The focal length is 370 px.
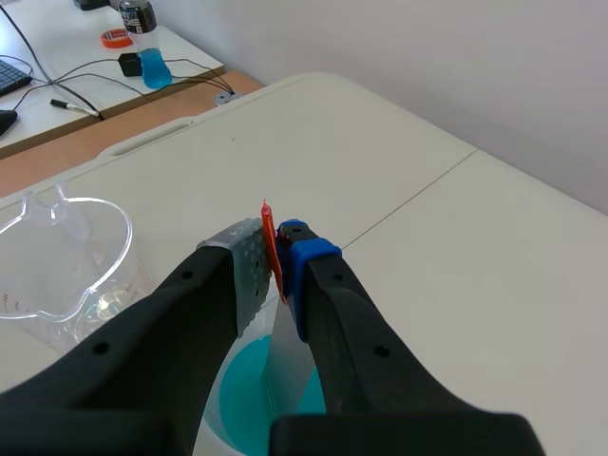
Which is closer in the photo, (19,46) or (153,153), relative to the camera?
(153,153)

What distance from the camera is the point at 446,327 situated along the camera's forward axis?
11.13 inches

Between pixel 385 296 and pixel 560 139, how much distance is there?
0.361m

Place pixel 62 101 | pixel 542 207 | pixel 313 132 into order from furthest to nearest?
pixel 62 101, pixel 313 132, pixel 542 207

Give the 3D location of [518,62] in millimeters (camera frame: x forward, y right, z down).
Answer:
(470, 268, -209)

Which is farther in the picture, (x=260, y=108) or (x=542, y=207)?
(x=260, y=108)

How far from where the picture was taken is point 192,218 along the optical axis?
35.6 centimetres

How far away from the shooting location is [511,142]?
0.531 metres

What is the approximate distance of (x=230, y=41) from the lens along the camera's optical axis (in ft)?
3.132

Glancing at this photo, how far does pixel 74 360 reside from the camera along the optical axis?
0.197 feet

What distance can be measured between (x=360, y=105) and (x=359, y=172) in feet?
0.421

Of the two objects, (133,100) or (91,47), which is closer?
(133,100)

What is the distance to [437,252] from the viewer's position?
32.9cm

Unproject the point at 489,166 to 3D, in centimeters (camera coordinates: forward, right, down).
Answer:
(40.1, 19.6, -6.4)

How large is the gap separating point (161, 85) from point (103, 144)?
9.28 inches

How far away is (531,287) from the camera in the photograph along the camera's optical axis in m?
0.304

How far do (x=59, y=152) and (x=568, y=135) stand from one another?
2.960ft

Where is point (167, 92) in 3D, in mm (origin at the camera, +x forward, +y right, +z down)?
(919, -353, -331)

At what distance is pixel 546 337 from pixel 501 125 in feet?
1.163

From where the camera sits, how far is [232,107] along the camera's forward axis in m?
0.477

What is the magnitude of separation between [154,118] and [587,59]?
80.2 cm

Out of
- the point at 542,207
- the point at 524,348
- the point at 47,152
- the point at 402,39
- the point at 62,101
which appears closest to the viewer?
the point at 524,348

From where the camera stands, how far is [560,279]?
0.308 m
